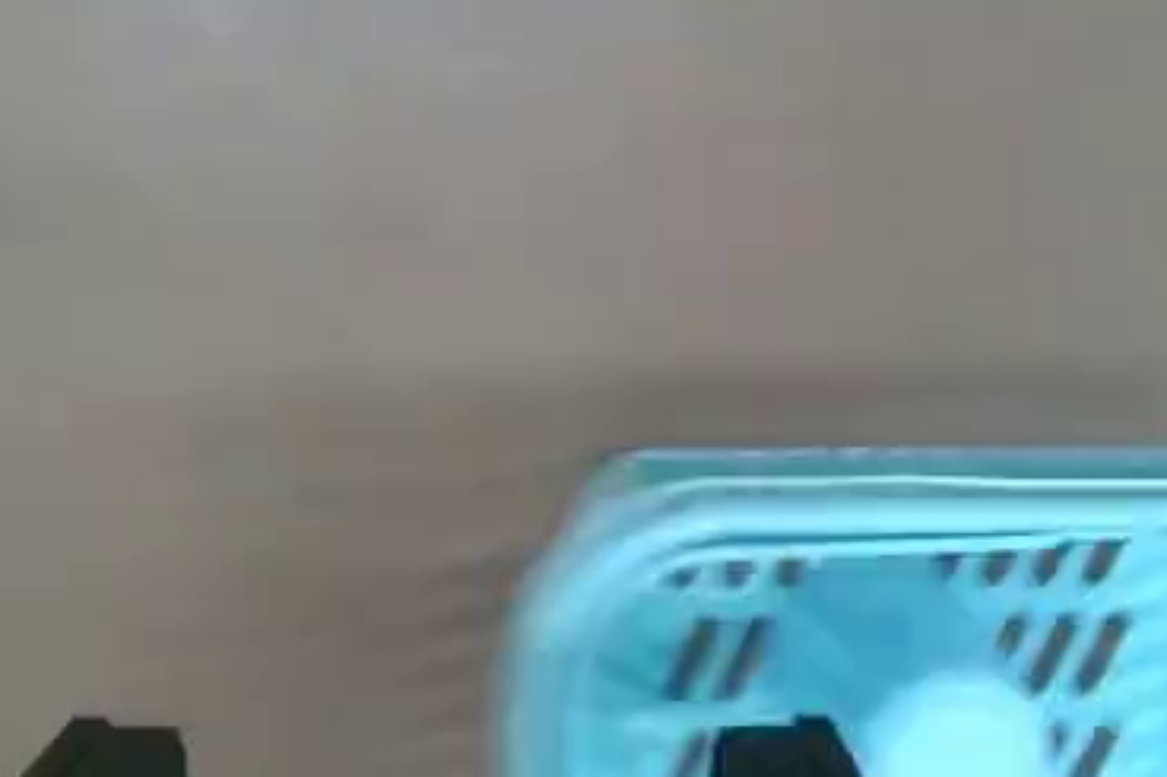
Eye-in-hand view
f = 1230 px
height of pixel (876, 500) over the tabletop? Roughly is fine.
15 centimetres
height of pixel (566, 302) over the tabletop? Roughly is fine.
0 centimetres
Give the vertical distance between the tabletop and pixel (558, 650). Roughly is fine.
15 centimetres
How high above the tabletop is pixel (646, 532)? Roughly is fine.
15 centimetres
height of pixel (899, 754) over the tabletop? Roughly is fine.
8 centimetres
